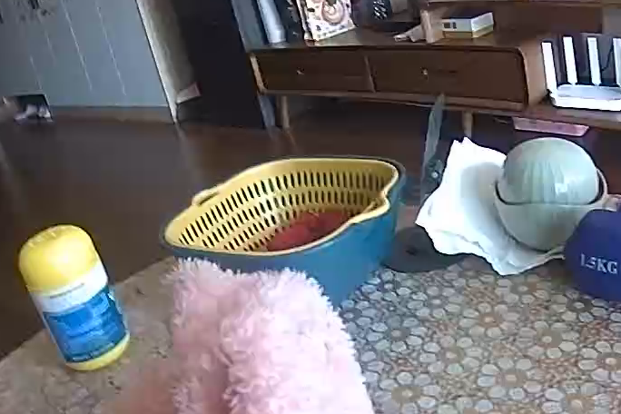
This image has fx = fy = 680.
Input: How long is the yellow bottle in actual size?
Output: It's about 0.118m long.
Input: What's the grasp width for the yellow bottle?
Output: Somewhere near 0.058m.
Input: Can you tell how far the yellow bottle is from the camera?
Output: Estimated at 0.494m.
